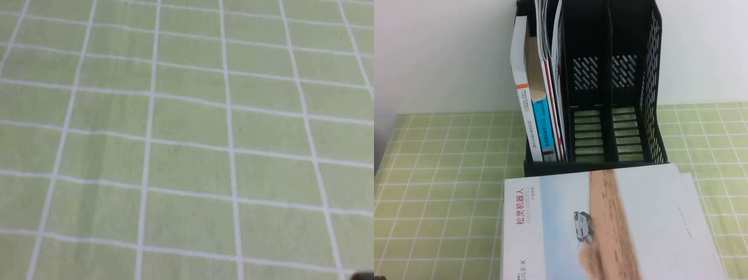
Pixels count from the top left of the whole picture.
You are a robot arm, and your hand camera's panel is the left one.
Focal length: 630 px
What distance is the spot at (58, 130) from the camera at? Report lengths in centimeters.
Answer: 34.1 centimeters
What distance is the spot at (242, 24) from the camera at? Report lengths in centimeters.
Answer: 44.9 centimeters
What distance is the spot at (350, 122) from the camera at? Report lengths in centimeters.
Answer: 38.9 centimeters
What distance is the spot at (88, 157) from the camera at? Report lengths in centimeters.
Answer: 33.0 centimeters
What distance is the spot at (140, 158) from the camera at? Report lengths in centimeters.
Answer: 33.6 centimeters
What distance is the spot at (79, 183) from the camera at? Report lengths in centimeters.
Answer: 31.7 centimeters
